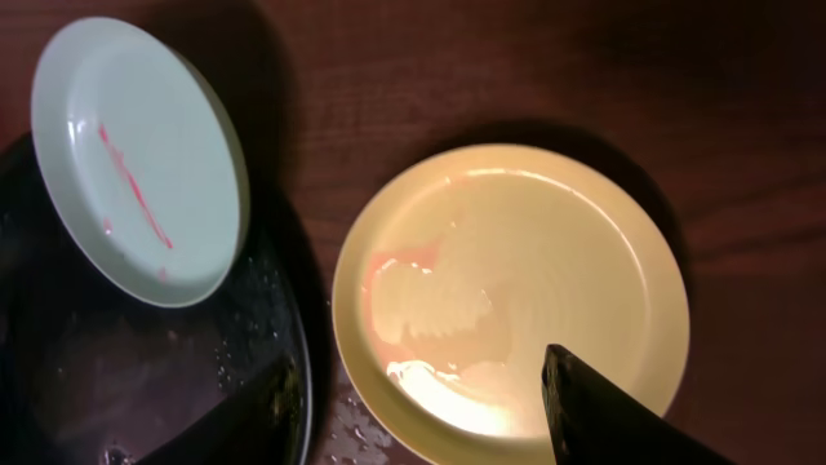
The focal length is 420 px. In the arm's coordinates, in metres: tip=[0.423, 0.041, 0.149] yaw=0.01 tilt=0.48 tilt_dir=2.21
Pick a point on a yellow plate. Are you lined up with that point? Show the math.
Yellow plate: at (506, 258)
Where the gripper would land: (486, 282)
Error right in the image ≈ 0.011 m
Error up in the image ≈ 0.014 m
Image right, in the arm's axes = (cos(yaw), sin(yaw)) = (cos(0.01), sin(0.01)) = (1.000, 0.010)
Image up, in the arm's axes = (-sin(yaw), cos(yaw)) = (-0.010, 1.000)
Move = error right · image right + error up · image up = 0.011 · (1.000, 0.010) + 0.014 · (-0.010, 1.000) = (0.011, 0.014) m
New position = tip + move = (0.423, 0.041) + (0.011, 0.014) = (0.434, 0.055) m
Distance to move = √(0.011² + 0.014²) = 0.018 m
Lined up (within 0.02 m)? 0.018 < 0.02, so yes
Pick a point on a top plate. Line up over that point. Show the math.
Top plate: at (142, 159)
Where the gripper would land: (486, 282)
Error right in the image ≈ -0.234 m
Error up in the image ≈ 0.074 m
Image right, in the arm's axes = (cos(yaw), sin(yaw)) = (cos(0.01), sin(0.01)) = (1.000, 0.010)
Image up, in the arm's axes = (-sin(yaw), cos(yaw)) = (-0.010, 1.000)
Move = error right · image right + error up · image up = -0.234 · (1.000, 0.010) + 0.074 · (-0.010, 1.000) = (-0.235, 0.072) m
New position = tip + move = (0.423, 0.041) + (-0.235, 0.072) = (0.188, 0.113) m
Distance to move = √((-0.235)² + 0.072²) = 0.246 m
Lined up already (within 0.02 m)? 0.246 ≥ 0.02, so no
